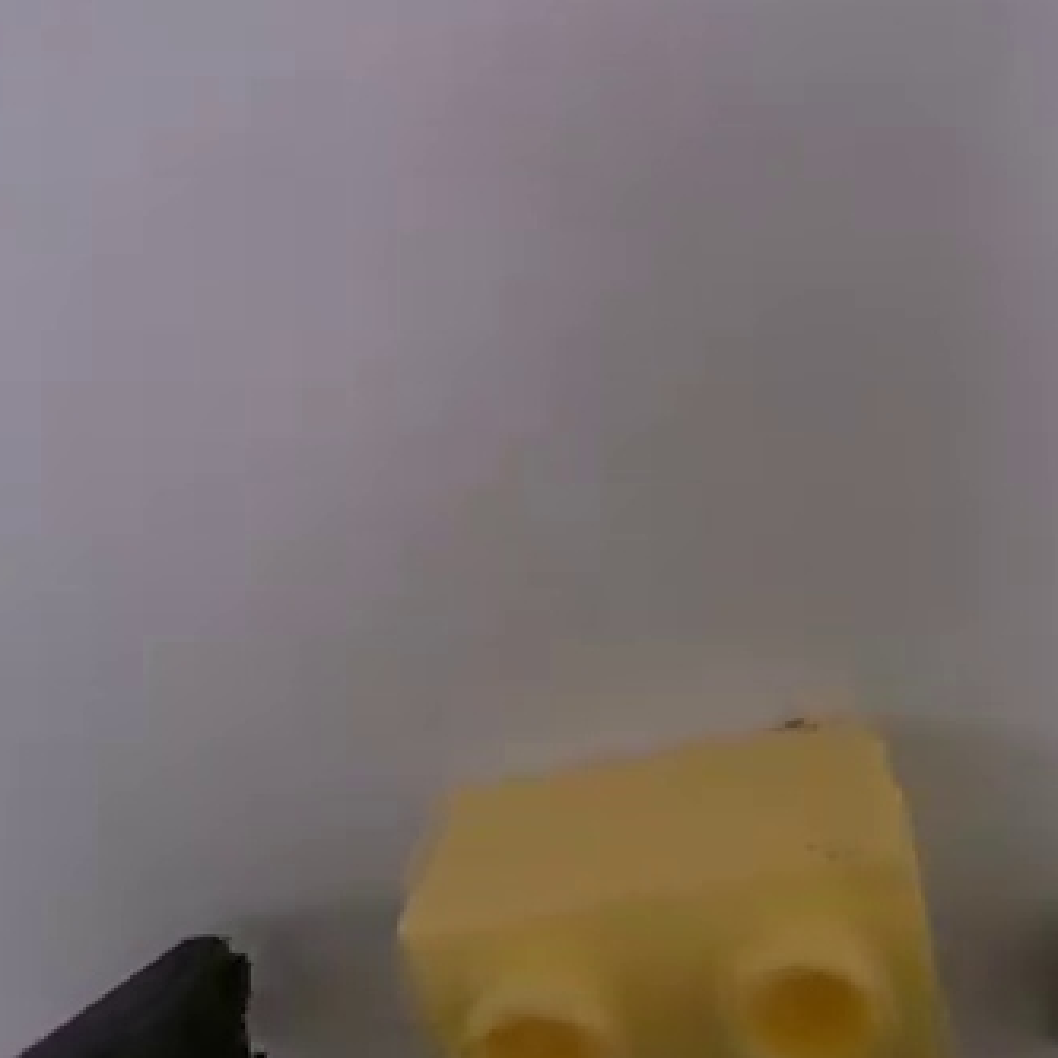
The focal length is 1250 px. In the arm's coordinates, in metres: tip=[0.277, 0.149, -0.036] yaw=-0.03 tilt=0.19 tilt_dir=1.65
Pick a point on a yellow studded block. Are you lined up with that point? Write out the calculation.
Yellow studded block: at (732, 996)
Going straight down, the gripper lands at: (664, 1005)
Gap right in the image ~ 0.005 m
Gap up in the image ~ 0.013 m
Image right, in the arm's axes = (cos(yaw), sin(yaw)) = (cos(-0.03), sin(-0.03)) = (1.000, -0.030)
Image up, in the arm's axes = (-sin(yaw), cos(yaw)) = (0.030, 1.000)
Move = gap right * image right + gap up * image up = 0.005 * (1.000, -0.030) + 0.013 * (0.030, 1.000) = (0.005, 0.013) m
Goal = tip + move = (0.277, 0.149) + (0.005, 0.013) = (0.282, 0.162) m
Distance to move = sqrt(0.005**2 + 0.013**2) = 0.014 m
Lined up (within 0.02 m)? 0.014 < 0.02, so yes
